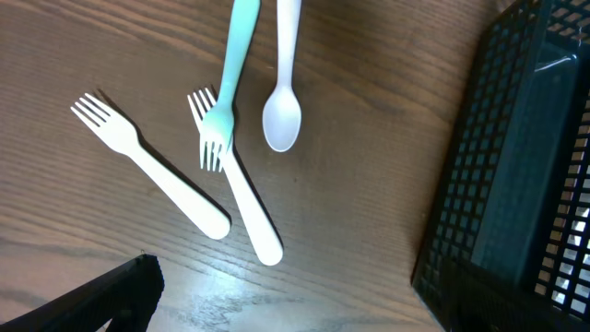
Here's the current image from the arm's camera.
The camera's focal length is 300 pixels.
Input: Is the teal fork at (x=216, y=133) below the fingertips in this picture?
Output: No
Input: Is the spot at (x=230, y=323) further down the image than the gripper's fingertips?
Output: Yes
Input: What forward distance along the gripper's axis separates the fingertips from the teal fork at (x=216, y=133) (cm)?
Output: Roughly 16.1 cm
